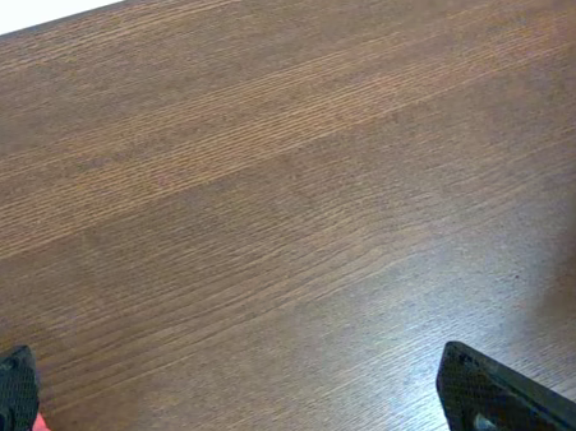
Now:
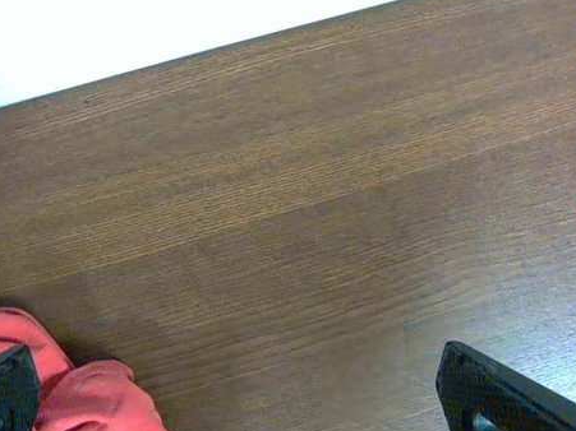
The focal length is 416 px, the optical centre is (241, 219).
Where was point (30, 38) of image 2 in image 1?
out of view
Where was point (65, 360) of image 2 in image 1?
out of view
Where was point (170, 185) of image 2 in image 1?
[49, 169]
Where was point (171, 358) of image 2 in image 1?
[65, 365]
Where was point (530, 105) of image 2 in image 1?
[429, 64]
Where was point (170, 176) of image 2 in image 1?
[48, 158]
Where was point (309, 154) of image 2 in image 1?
[206, 125]
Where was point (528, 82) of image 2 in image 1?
[426, 40]
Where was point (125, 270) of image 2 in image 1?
[2, 271]
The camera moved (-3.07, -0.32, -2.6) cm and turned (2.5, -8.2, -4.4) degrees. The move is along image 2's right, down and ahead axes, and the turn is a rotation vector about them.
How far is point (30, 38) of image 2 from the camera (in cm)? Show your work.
In image 1: out of view, so can't triangulate
Depth ≈ 27.1 cm
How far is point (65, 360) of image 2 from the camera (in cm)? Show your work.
In image 1: out of view, so can't triangulate
Depth ≈ 27.8 cm
